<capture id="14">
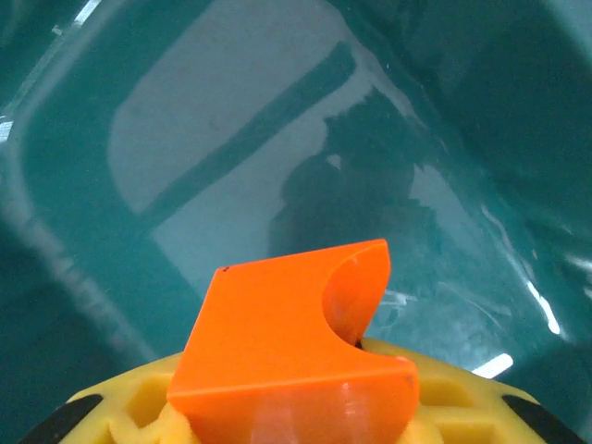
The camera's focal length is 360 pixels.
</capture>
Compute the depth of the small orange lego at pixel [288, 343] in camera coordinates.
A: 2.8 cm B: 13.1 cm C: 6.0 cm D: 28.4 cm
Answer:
C
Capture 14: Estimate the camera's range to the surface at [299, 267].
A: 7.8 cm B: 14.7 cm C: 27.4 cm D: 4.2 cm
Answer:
A
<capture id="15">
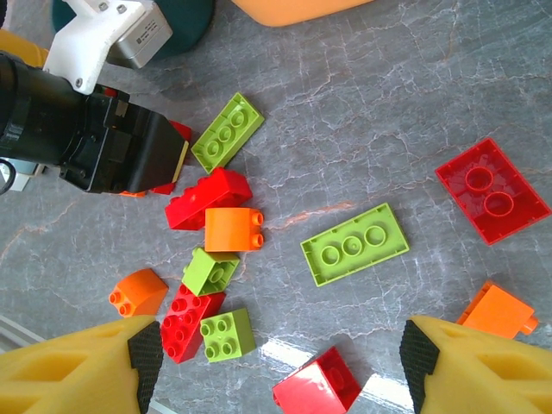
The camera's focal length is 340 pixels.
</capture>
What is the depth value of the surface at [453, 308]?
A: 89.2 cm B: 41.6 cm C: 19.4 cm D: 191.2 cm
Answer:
C
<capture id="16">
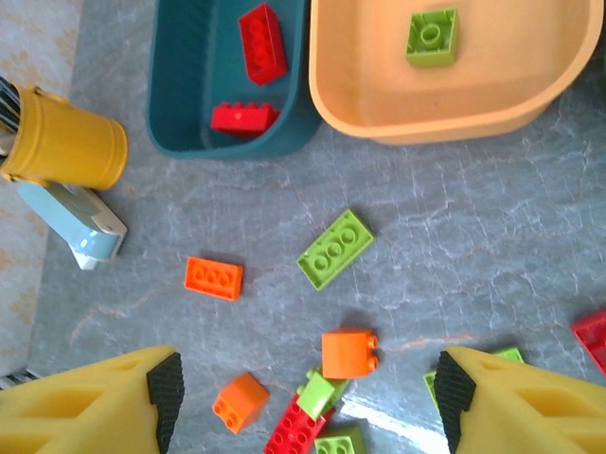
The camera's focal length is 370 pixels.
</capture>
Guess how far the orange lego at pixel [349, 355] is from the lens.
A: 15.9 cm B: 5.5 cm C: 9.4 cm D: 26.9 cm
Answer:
D
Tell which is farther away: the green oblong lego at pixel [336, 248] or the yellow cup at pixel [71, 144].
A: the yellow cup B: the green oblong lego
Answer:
A
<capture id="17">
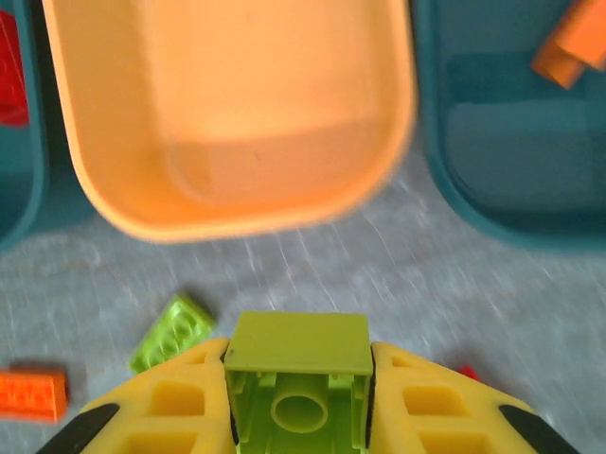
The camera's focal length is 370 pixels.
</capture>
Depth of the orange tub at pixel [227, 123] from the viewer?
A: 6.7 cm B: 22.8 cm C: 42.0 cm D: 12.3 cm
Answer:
B
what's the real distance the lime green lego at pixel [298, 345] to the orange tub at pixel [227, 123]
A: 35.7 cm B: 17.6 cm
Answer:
B
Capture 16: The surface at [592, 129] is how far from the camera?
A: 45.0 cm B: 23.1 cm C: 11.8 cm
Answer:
B
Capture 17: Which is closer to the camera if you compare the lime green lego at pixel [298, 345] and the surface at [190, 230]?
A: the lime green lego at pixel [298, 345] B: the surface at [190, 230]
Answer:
A
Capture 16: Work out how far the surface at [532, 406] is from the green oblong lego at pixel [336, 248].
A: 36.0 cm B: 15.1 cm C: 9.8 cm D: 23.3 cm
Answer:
D
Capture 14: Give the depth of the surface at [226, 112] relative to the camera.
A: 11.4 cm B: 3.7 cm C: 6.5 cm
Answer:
A
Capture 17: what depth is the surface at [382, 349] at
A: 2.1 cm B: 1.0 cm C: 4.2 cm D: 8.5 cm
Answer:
D
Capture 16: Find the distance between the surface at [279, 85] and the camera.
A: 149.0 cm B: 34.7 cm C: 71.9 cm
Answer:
B
